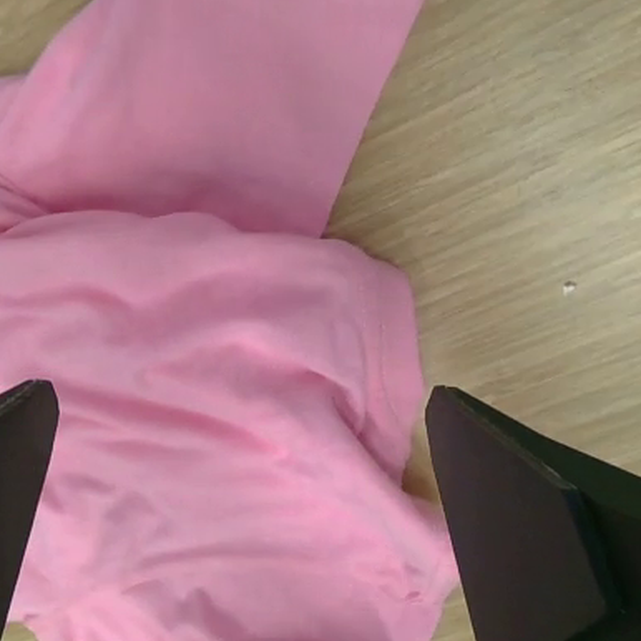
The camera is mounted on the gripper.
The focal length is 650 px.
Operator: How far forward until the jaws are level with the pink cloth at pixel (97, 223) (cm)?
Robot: About 10.9 centimeters.
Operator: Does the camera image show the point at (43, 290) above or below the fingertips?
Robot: Above.
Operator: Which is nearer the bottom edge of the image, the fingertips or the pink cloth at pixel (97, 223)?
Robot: The fingertips.
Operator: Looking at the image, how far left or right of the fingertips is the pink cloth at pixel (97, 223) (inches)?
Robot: Left: 2.2 inches.
